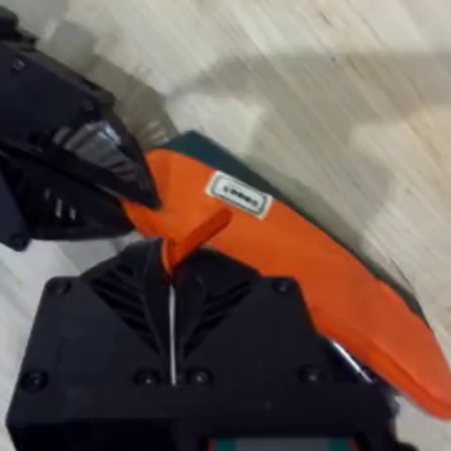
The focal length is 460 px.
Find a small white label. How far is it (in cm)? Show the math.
Pixel: (228, 188)
Edge pixels: (210, 181), (268, 208)
Size in the image = √((268 - 210)² + (208 - 181)²) = 64 px
Actual size ≈ 3.7 cm
Distance from the camera = focal length × actual size / size in the image = 460 × 3.7 / 64 = 26.6 cm
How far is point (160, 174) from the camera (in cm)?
26.9
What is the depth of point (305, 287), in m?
0.239
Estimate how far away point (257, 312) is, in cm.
13.0
